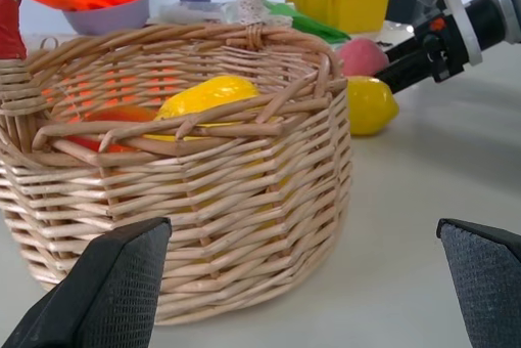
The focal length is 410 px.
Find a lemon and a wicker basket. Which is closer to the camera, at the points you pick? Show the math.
Lemon: at (374, 109), depth ≈ 35.6 cm
Wicker basket: at (251, 190), depth ≈ 16.9 cm
Compare the depths: 16.9 < 35.6
Answer: wicker basket
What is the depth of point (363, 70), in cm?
39.1
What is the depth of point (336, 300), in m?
0.215
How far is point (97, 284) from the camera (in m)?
0.066
